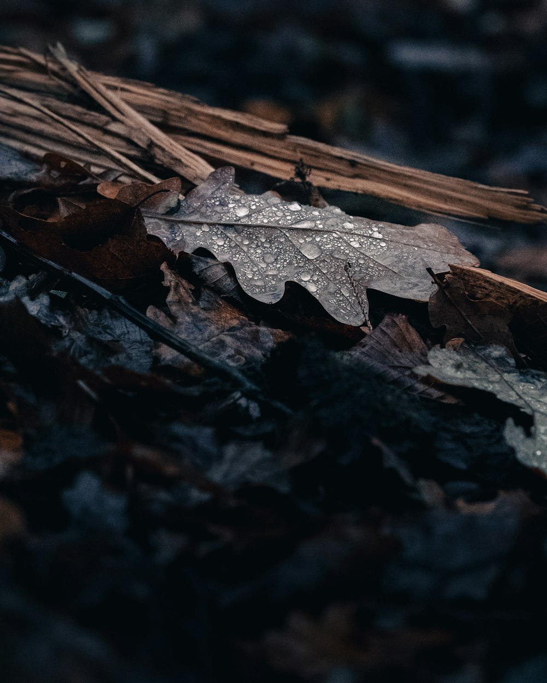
The estimated distance from the dark decaying leaf at (307, 246) to the brown leaf fragment at (210, 327) is 0.04 m.
Along the camera's viewing axis, the dark decaying leaf at (307, 246) is 0.23 m out.
In this image, the depth of the brown leaf fragment at (210, 327) is roughly 0.22 m.
